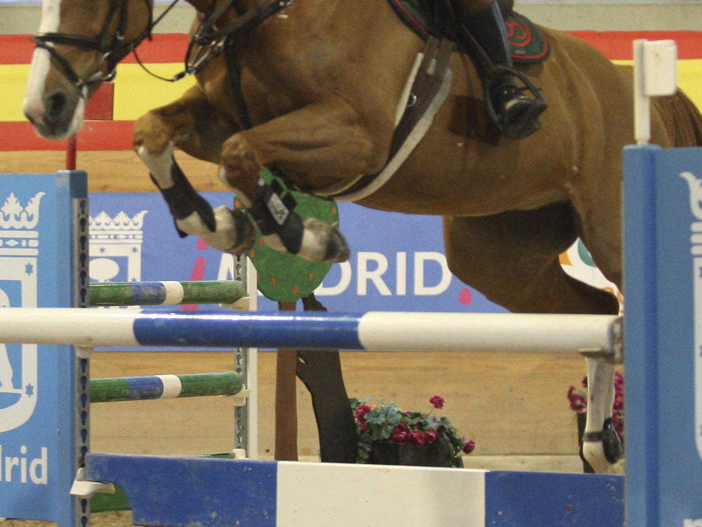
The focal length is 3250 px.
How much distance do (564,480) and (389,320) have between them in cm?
31

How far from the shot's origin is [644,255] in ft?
12.9

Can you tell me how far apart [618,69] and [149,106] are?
5.47 meters

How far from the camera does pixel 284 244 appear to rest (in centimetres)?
559

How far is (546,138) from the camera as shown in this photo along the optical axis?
655 cm

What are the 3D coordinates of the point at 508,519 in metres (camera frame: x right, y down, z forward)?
(0.20, 0.33, 4.24)

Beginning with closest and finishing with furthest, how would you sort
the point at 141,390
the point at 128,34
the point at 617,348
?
1. the point at 617,348
2. the point at 128,34
3. the point at 141,390

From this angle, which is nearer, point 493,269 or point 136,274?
point 493,269

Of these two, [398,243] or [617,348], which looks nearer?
[617,348]

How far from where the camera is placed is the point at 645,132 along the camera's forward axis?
13.1ft

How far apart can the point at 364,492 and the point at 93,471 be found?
0.98 m

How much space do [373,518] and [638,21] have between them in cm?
1748

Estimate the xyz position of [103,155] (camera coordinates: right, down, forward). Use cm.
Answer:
(-99, -43, 1292)

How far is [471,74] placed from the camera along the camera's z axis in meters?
6.38

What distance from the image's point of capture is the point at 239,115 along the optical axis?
613 centimetres

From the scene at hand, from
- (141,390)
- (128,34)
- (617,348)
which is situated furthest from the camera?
(141,390)

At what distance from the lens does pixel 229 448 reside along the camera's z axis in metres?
12.8

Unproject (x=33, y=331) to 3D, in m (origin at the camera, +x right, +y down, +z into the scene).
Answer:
(-0.46, 0.10, 4.66)

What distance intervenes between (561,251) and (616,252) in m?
0.29

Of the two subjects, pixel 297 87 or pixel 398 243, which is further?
pixel 398 243

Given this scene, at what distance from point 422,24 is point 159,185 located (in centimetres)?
93

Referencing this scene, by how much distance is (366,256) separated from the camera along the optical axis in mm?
12183

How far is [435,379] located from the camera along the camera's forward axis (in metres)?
12.6
